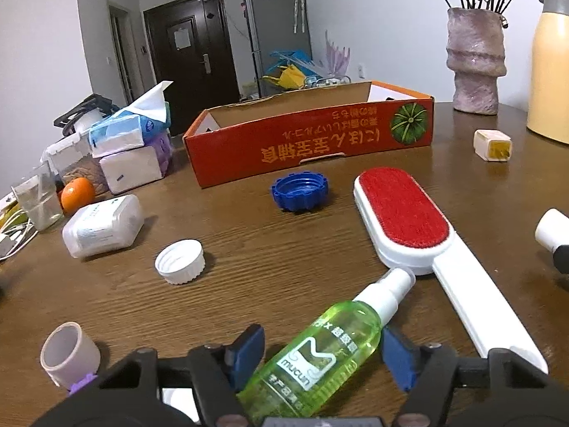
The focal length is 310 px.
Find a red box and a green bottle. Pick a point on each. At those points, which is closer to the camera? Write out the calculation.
Red box: at (285, 130), depth: about 35.2 cm
Green bottle: at (294, 384), depth: about 11.7 cm
Depths: 11.7 < 35.2
Closer: green bottle
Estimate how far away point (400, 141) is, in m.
0.394
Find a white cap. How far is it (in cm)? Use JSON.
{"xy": [181, 262], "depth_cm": 22.5}
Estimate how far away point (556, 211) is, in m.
0.175
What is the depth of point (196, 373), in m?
0.080
